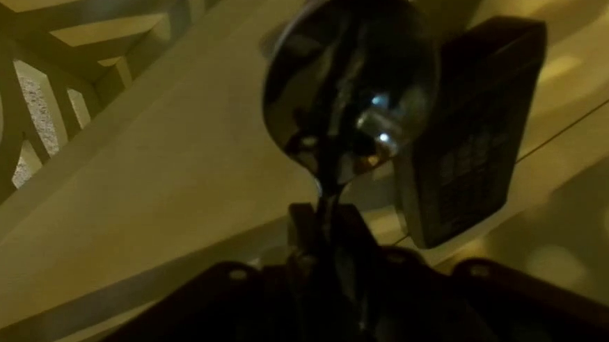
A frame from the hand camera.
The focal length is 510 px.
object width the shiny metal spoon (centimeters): 4.8
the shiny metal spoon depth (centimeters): 12.7
